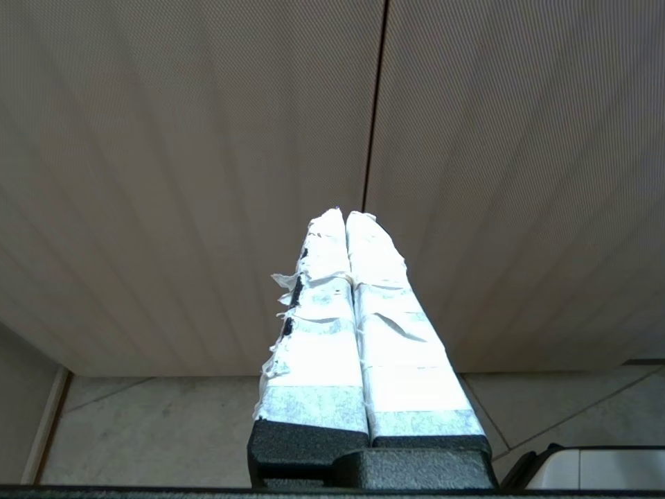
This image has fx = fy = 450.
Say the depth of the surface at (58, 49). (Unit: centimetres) 24.4 cm
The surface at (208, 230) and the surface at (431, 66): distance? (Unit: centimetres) 22.2 cm
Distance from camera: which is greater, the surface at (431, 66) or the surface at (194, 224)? The surface at (194, 224)
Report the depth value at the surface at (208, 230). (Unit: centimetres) 38.5 cm
